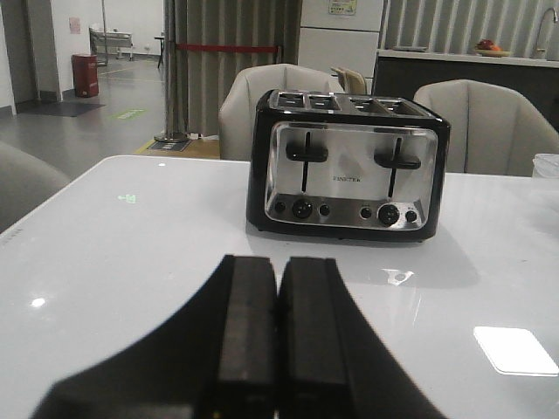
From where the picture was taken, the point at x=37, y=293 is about 17.2 inches away.
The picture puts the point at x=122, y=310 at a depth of 16.6 inches.
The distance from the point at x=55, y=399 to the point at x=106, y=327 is 14.7 inches.
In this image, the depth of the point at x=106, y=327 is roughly 15.5 inches.
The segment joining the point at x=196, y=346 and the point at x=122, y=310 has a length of 15.1 inches.
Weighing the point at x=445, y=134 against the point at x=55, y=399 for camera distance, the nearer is the point at x=55, y=399.
